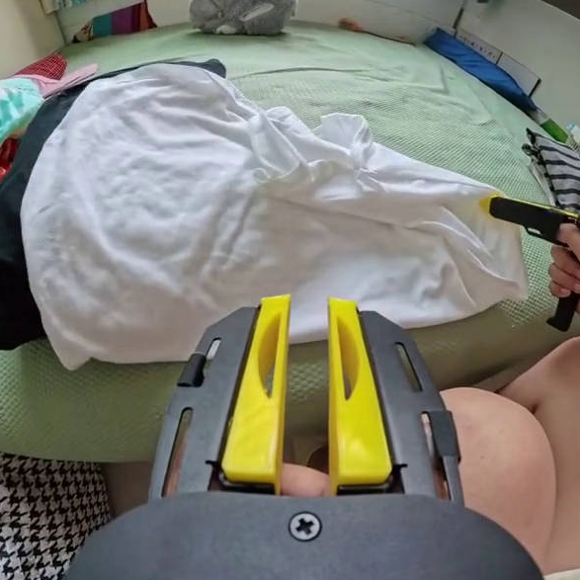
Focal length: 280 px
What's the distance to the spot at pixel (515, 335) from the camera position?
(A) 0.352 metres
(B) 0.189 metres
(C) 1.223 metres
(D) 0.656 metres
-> A
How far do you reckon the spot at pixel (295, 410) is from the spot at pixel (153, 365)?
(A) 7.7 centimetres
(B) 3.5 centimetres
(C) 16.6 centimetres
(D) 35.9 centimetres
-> C
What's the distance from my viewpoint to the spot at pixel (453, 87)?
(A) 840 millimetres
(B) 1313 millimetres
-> A
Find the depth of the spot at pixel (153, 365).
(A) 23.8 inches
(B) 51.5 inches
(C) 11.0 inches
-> C
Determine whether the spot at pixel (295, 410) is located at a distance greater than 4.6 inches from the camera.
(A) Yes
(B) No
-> A
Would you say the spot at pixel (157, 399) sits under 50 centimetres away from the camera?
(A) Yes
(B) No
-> A
